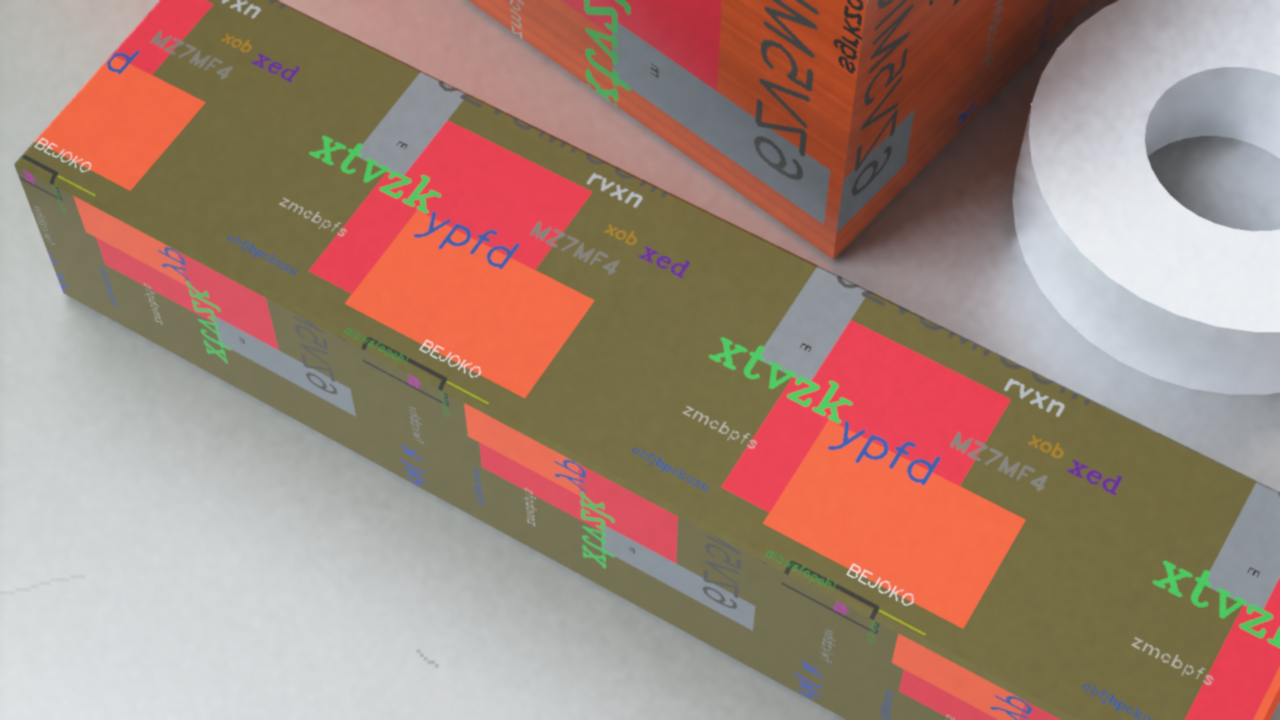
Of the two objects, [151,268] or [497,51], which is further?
[497,51]

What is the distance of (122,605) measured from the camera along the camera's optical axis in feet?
1.184

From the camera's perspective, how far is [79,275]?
1.240 ft

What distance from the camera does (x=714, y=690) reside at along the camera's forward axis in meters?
0.354

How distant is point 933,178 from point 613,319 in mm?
82

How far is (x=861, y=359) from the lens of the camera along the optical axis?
339 mm

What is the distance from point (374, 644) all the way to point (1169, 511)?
0.118 metres

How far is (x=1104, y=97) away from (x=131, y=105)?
0.502 feet

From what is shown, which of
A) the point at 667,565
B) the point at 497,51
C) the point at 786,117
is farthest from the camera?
the point at 497,51

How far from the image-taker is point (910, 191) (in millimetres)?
400

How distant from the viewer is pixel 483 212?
1.154ft

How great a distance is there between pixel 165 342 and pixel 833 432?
0.113m

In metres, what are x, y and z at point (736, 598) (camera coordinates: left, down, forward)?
(-0.014, 0.034, 0.338)

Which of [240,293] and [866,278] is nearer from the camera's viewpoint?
[240,293]

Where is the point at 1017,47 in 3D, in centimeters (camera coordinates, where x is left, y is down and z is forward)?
(-6.3, -5.2, 40.2)

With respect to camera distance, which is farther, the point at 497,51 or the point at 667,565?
the point at 497,51

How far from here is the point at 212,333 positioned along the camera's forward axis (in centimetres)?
36.7

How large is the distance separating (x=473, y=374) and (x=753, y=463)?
41 millimetres

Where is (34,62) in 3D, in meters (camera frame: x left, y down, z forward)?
(0.104, -0.051, 0.413)

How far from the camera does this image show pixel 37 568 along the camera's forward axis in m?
0.364

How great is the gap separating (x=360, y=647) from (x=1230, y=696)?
12.6 centimetres

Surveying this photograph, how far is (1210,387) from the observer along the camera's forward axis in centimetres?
37.9

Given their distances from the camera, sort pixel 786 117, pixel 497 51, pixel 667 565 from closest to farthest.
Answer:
1. pixel 667 565
2. pixel 786 117
3. pixel 497 51
